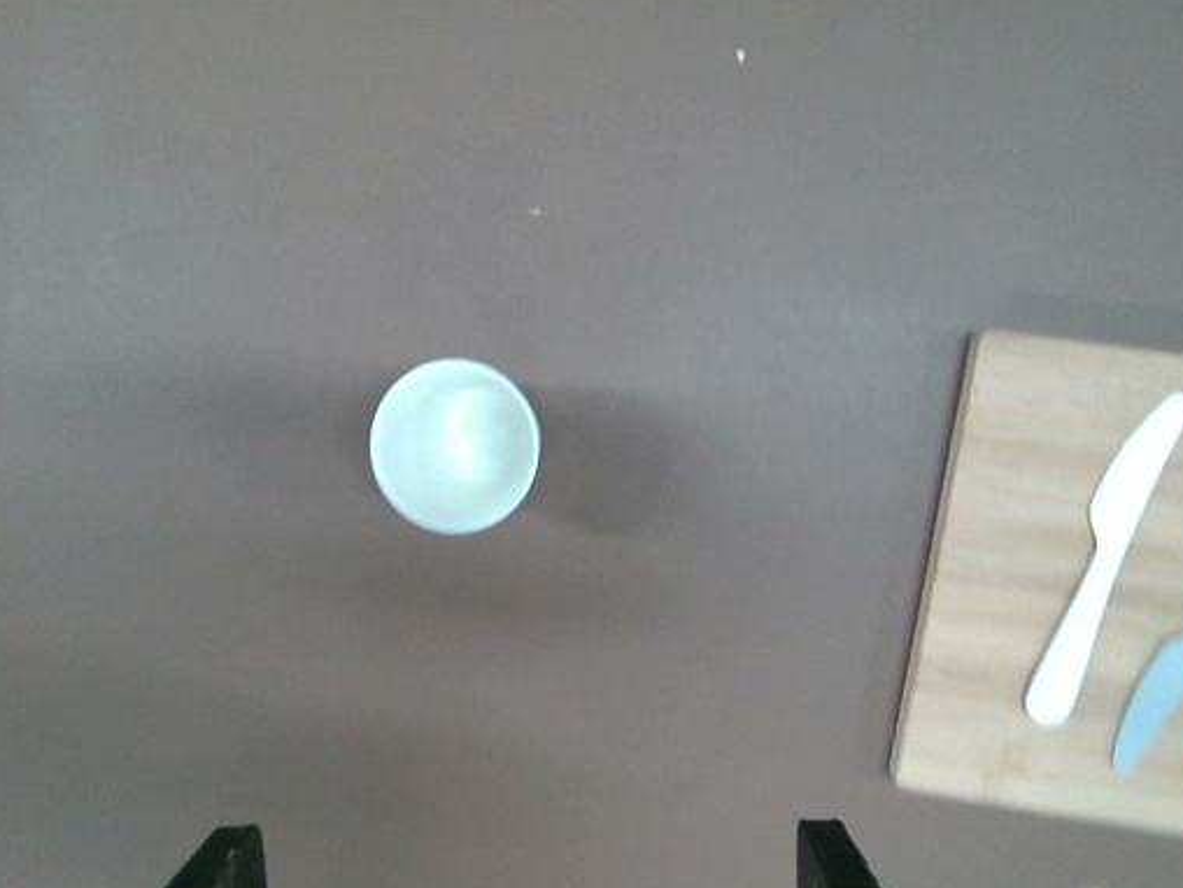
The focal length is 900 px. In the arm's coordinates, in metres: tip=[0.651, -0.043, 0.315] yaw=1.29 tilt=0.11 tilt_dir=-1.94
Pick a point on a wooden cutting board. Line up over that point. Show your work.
Wooden cutting board: pixel (1007, 646)
Going straight down, the gripper lands at: (628, 554)
Error right in the image ≈ 0.193 m
Error up in the image ≈ -0.046 m
Image right, in the arm's axes = (cos(yaw), sin(yaw)) = (cos(1.29), sin(1.29)) = (0.277, 0.961)
Image up, in the arm's axes = (-sin(yaw), cos(yaw)) = (-0.961, 0.277)
Move = error right × image right + error up × image up = 0.193 × (0.277, 0.961) + (-0.046) × (-0.961, 0.277) = (0.098, 0.173) m
Target = tip + move = (0.651, -0.043) + (0.098, 0.173) = (0.749, 0.130) m
Length of the move = √(0.098² + 0.173²) = 0.199 m
Already lined up (within 0.02 m)? 0.199 ≥ 0.02, so no
